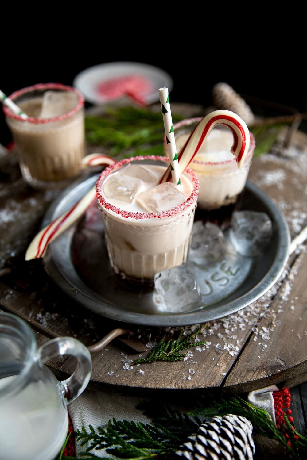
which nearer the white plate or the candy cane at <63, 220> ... The candy cane.
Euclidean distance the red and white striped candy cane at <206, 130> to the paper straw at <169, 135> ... 3.0 centimetres.
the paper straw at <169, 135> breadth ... 0.6 centimetres.
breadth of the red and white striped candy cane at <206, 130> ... 4.6 centimetres.
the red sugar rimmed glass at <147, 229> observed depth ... 47.3 centimetres.
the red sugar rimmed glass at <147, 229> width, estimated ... 6.8 centimetres.
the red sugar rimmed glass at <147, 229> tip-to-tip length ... 9.9 centimetres.
